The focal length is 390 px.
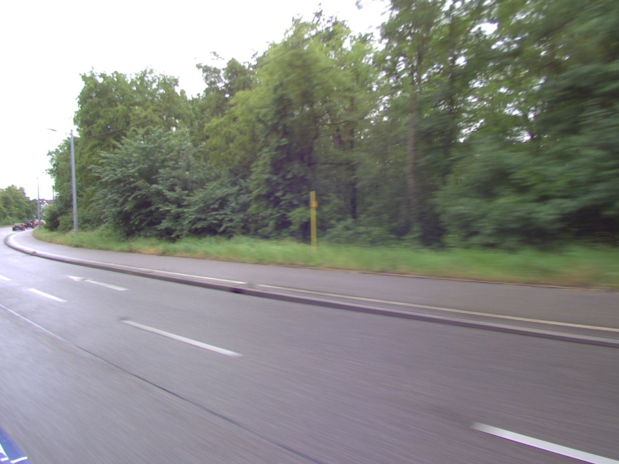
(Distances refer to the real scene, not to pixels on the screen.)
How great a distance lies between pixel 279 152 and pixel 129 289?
9.81 metres

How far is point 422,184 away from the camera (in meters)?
14.5

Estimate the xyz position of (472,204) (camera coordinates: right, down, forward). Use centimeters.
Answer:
(444, -74, 1086)

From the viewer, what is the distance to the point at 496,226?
33.7 feet

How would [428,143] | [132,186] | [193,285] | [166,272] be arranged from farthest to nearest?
[132,186]
[428,143]
[166,272]
[193,285]

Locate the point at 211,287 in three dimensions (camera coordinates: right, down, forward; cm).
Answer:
(-253, 139, 1009)

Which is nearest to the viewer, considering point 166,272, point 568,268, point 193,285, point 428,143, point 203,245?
point 568,268

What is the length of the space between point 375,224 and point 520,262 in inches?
282

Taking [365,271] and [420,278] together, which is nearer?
[420,278]

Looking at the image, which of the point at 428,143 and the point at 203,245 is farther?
the point at 203,245

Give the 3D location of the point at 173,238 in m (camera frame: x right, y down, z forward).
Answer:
(-7.30, 0.31, 20.83)

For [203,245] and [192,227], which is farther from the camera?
[192,227]

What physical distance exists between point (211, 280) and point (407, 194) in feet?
27.2

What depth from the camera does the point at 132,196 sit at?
24.9m

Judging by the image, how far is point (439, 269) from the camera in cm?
955

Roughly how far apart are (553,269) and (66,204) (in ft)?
159

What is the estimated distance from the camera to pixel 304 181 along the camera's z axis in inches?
748

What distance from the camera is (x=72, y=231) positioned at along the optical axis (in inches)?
1442

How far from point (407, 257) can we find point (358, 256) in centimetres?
148

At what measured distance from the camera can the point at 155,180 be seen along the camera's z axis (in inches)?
958

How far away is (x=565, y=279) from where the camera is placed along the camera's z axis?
7901 mm

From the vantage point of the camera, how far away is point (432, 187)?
14212mm

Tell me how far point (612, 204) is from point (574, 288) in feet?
8.81
